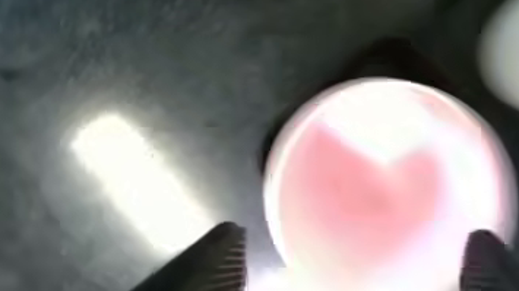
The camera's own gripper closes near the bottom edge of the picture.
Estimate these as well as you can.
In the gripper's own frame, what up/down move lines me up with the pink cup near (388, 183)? It's 2.5 centimetres down in the gripper's frame.
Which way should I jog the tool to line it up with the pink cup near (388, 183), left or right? From what I can see, right.
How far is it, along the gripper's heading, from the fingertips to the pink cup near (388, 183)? Roughly 7.1 centimetres.
